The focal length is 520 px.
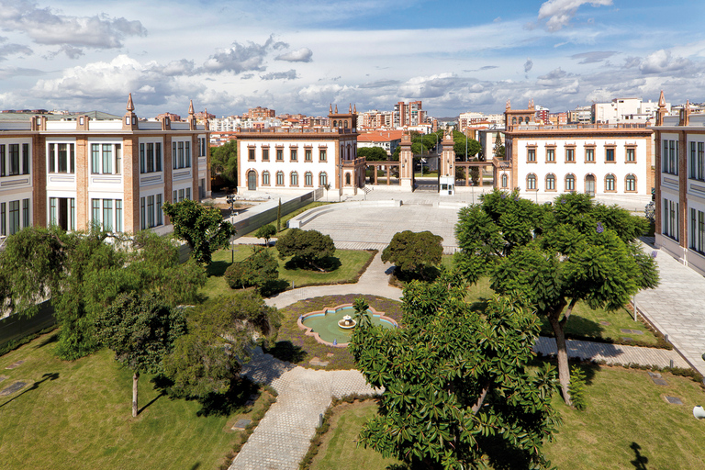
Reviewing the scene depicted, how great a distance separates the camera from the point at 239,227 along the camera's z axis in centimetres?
4628

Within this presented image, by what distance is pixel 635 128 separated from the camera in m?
64.1

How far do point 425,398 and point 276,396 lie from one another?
32.6 ft

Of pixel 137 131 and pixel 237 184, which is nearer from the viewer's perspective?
pixel 137 131

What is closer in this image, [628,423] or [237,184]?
[628,423]

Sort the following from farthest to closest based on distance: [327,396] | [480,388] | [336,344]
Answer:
[336,344]
[327,396]
[480,388]

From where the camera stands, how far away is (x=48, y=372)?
2156cm

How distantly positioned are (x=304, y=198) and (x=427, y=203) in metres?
15.6

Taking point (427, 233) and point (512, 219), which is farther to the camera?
point (427, 233)

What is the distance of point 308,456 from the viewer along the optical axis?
52.7 ft

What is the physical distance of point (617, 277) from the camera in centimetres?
1570

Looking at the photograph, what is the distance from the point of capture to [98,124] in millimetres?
36125

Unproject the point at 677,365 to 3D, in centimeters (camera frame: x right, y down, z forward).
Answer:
(1311, 528, 2114)

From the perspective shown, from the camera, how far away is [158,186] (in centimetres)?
3934

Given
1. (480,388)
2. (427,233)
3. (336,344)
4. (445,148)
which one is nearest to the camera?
(480,388)

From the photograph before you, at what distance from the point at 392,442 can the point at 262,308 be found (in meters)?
9.54

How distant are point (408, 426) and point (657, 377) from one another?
1402 centimetres

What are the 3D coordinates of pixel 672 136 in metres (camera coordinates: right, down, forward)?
(22.46, -6.93, 36.75)

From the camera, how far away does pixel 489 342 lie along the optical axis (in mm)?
11695

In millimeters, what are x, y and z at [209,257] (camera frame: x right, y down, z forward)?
(-9033, 1423, 33125)

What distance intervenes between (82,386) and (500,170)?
199 feet

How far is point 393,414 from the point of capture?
11367 millimetres

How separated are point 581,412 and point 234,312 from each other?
12.6 metres
